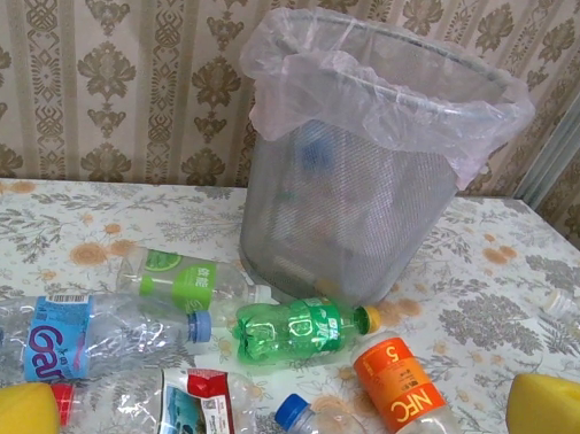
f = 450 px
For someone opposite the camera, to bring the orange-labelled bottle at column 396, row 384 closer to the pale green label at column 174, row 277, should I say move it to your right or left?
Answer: right
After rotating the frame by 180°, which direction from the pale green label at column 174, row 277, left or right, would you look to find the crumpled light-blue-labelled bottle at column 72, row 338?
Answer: right
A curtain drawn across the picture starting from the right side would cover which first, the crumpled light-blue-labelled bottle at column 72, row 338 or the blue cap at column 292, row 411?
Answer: the blue cap
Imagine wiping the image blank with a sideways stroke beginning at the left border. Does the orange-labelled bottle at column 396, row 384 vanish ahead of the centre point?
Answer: no
